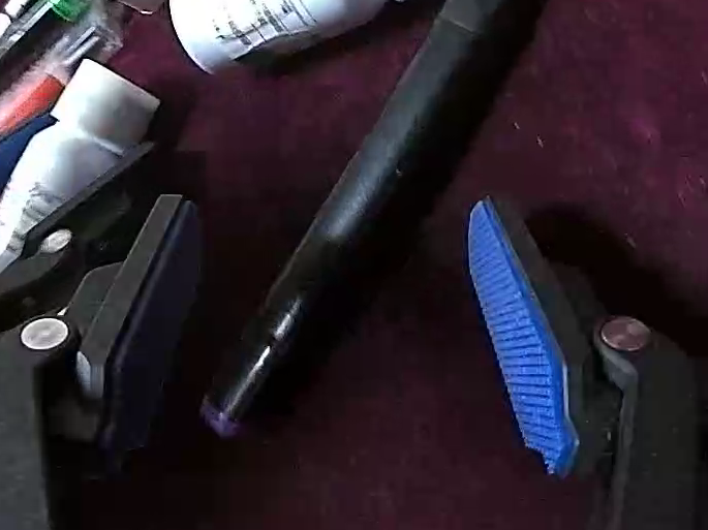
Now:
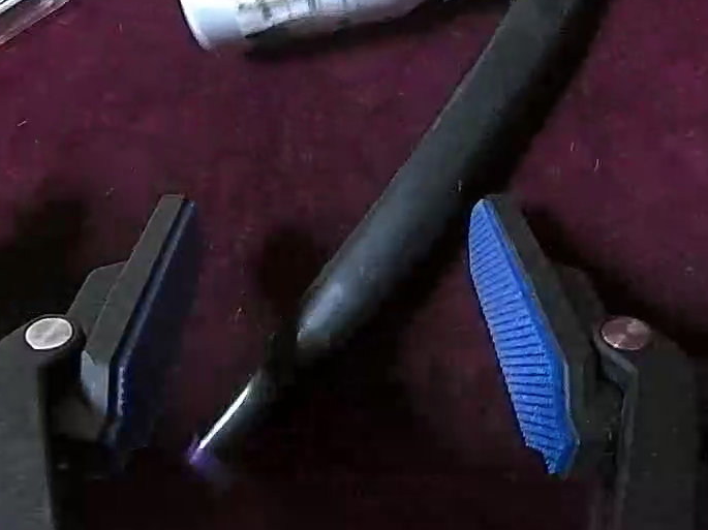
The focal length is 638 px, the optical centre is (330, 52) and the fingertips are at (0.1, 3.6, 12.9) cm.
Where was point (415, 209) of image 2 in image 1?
[362, 198]
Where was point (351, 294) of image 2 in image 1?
[319, 280]
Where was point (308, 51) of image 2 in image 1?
[300, 63]
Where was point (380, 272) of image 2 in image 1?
[338, 257]
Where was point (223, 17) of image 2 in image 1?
[212, 48]
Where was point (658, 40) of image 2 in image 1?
[605, 11]
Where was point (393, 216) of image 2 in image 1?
[345, 206]
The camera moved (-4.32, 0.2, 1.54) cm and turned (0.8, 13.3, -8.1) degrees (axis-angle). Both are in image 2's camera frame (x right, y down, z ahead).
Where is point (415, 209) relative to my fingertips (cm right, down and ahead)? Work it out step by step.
Match in image 1: (362, 198)
Lens distortion: small
Without the rotation = (362, 198) rotated by (-0.8, -13.3, 8.1) degrees = (191, 203)
Shift in x = 191 - 415 = -224 px
Pixels from centre = 191 - 330 = -139 px
Depth = (focal length · move right - pixels from centre · move ahead) / shift = (638 · (-4.32) - (-139) · 1.54) / (-224) = (-2756.16 - (-214.06)) / (-224) = -2542.1 / (-224) = 11.3 cm
Right of the camera = (x - centre x) · depth / focal length = (415 - 330) · 11.3 / 638 = 1.5 cm
Down from the camera = (y - centre y) · depth / focal length = (209 - 52) · 11.3 / 638 = 2.8 cm
From the fingertips = (right, down, depth) - fingertips = (1.5, 2.8, 11.3) - (0.1, 3.6, 12.9) = (1.4, -0.8, -1.6) cm
Would the fingertips close on that exact spot? maybe
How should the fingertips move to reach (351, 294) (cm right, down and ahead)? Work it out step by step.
Match in image 1: (319, 280)
Lens distortion: small
Without the rotation = (319, 280) rotated by (-0.8, -13.3, 8.1) degrees = (133, 284)
Shift in x = 133 - 351 = -218 px
Pixels from centre = 133 - 330 = -197 px
Depth = (focal length · move right - pixels from centre · move ahead) / shift = (638 · (-4.32) - (-197) · 1.54) / (-218) = (-2756.16 - (-303.38)) / (-218) = -2452.78 / (-218) = 11.3 cm
Right of the camera ≈ 0.4 cm
Down from the camera ≈ 4.5 cm
From the fingertips = (right, down, depth) - fingertips = (0.4, 4.5, 11.3) - (0.1, 3.6, 12.9) = (0.3, 0.9, -1.6) cm
Would the fingertips close on that exact spot? yes
